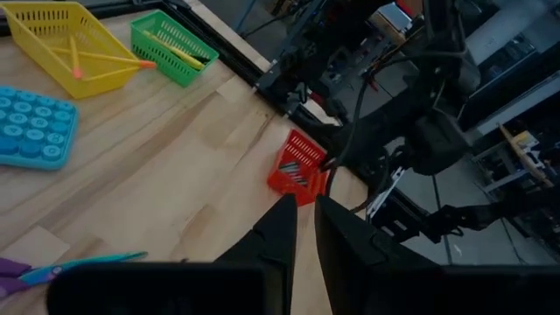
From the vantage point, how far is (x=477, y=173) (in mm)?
4982

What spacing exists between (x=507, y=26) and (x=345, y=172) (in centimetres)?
518.2

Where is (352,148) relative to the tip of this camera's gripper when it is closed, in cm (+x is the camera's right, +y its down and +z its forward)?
(10.0, -3.8, 33.4)

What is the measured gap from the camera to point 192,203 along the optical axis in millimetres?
444

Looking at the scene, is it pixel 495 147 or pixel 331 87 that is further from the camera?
pixel 495 147

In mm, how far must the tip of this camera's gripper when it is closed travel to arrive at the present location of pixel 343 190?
634

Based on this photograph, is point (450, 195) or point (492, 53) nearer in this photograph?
point (450, 195)

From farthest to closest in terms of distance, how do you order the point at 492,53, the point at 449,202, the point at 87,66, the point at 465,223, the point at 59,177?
the point at 492,53, the point at 449,202, the point at 465,223, the point at 87,66, the point at 59,177

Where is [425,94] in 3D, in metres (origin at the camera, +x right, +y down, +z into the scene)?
(0.201, -0.092, 0.393)

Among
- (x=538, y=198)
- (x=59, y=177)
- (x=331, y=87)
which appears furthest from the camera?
(x=331, y=87)

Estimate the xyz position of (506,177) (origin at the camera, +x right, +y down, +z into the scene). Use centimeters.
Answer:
(361.9, 27.5, 452.1)

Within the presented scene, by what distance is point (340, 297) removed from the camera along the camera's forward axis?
0.07m

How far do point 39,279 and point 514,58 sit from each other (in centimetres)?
592.5

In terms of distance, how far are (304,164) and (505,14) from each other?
529.5cm

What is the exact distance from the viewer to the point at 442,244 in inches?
109.72

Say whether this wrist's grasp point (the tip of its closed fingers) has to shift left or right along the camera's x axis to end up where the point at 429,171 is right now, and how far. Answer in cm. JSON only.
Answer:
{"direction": "right", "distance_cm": 19.7}

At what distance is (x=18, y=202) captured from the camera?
313 mm

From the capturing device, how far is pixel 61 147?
1.161ft

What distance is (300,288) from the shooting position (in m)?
0.47

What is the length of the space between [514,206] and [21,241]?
95.4 cm

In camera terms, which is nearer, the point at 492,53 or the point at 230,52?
the point at 230,52

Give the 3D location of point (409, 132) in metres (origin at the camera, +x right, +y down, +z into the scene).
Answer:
(0.187, -0.041, 0.415)

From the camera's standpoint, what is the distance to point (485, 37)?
4.41m

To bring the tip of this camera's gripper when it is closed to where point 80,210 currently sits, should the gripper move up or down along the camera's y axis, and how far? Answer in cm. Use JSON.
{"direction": "down", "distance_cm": 4.3}

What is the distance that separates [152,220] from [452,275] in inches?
16.28

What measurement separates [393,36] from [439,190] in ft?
7.62

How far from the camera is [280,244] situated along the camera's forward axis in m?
0.07
